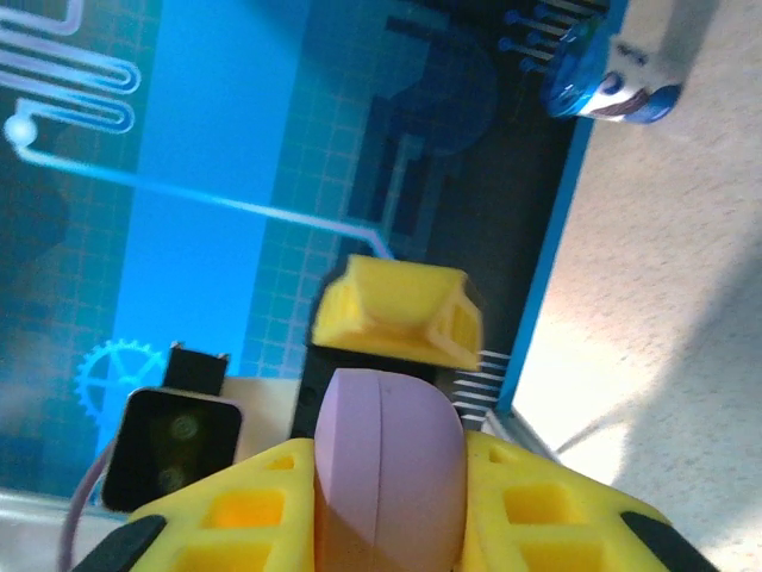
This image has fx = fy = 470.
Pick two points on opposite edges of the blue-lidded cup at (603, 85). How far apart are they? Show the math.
True size ≈ 12.6 cm
Opposite edges: (555, 53), (656, 120)
Size in the image = √((656 − 555)² + (120 − 53)²) = 121 px
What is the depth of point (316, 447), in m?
0.08
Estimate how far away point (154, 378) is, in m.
0.70
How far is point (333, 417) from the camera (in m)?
0.08
